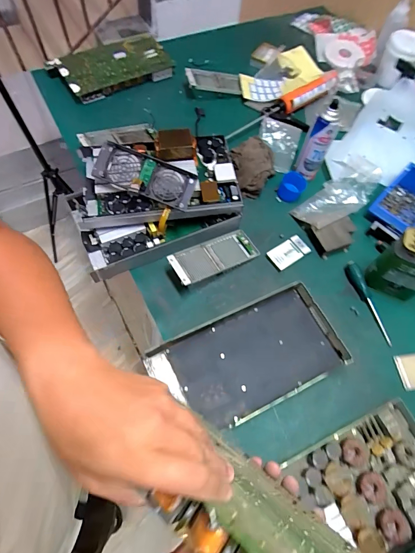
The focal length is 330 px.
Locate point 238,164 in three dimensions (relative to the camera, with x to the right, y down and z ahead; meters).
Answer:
(0.084, -0.302, 0.903)

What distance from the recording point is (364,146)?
39.91 inches

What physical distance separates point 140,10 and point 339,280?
1.778 meters

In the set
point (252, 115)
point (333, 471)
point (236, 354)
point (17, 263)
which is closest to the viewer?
point (17, 263)

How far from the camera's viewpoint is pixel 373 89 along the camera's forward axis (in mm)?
1151

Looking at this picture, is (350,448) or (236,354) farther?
(236,354)

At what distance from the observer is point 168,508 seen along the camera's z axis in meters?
0.221

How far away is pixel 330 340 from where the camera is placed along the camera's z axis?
72.7cm

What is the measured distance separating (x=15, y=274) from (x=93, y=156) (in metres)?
0.594

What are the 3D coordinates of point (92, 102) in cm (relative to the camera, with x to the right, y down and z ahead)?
(-35.8, -53.7, 104.3)

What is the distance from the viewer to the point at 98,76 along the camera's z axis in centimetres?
105.0

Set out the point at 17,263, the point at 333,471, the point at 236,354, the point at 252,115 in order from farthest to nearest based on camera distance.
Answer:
the point at 252,115, the point at 236,354, the point at 333,471, the point at 17,263

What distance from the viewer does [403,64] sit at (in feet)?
3.514

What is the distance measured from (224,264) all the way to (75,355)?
0.563 m

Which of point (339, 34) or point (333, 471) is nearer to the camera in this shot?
point (333, 471)

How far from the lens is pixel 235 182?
818mm

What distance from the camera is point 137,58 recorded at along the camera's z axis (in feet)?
3.758

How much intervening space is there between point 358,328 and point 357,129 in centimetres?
64.9

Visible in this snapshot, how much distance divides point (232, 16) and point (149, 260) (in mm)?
1714

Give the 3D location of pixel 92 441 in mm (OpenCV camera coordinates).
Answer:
(-76, 110, 211)

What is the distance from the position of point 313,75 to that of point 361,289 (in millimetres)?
800

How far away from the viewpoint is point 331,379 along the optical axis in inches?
27.76

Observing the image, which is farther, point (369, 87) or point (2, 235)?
point (369, 87)
